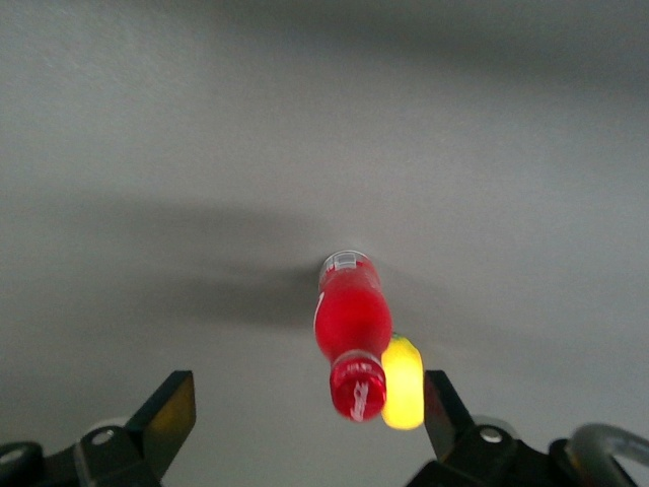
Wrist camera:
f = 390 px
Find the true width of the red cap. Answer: Roughly 0.025m.
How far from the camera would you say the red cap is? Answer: Roughly 0.175m.
